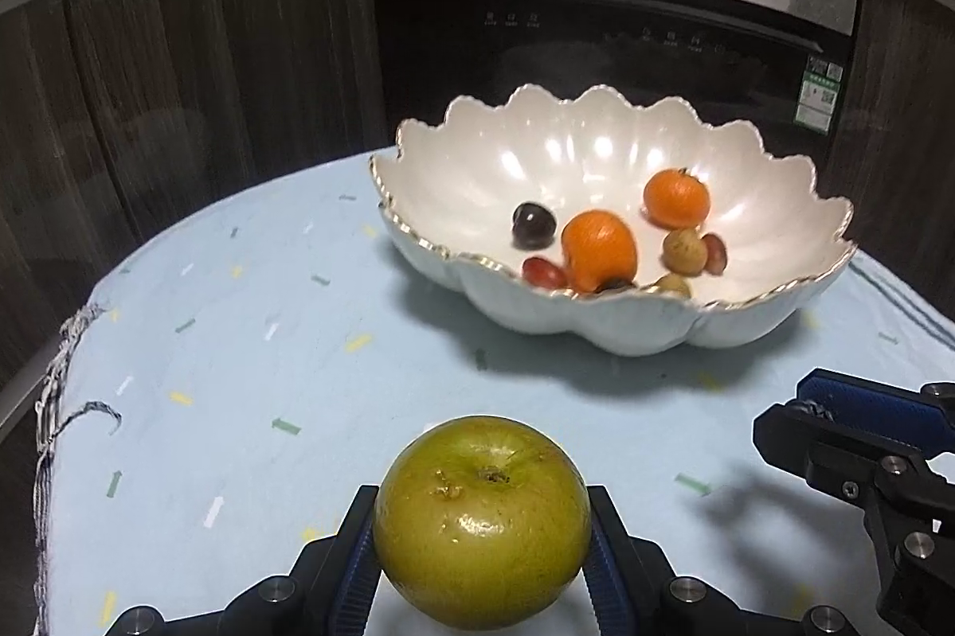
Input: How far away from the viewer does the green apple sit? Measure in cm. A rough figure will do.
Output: Approximately 9 centimetres
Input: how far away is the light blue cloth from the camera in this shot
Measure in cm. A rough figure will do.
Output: Approximately 24 centimetres
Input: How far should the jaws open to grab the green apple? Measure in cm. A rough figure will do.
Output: Approximately 4 centimetres
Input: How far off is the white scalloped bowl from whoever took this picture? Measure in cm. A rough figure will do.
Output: Approximately 32 centimetres
